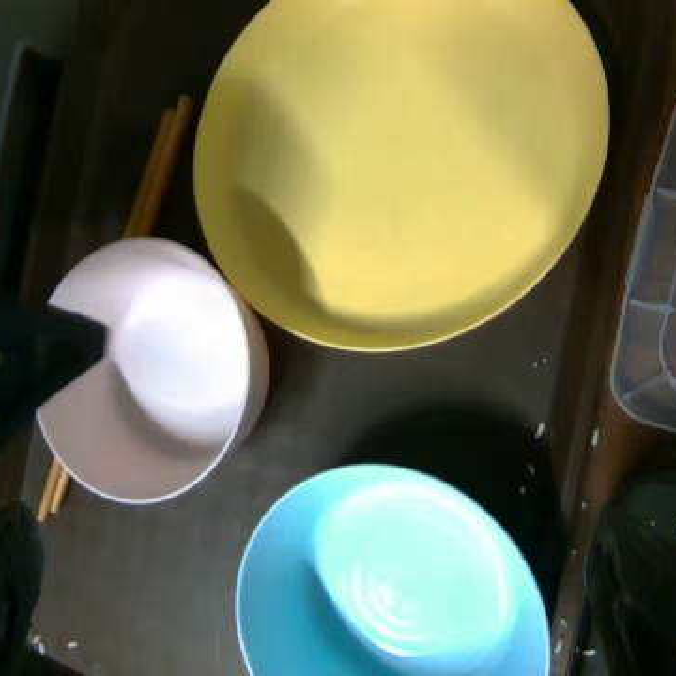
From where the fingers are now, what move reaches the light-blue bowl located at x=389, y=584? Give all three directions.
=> 3.6 cm to the right, then 14.2 cm down, then 12.8 cm forward.
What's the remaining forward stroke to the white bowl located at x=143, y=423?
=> 20.1 cm.
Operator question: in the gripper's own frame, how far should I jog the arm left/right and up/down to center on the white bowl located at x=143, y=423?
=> 8.7 cm to the left, then 10.5 cm down.
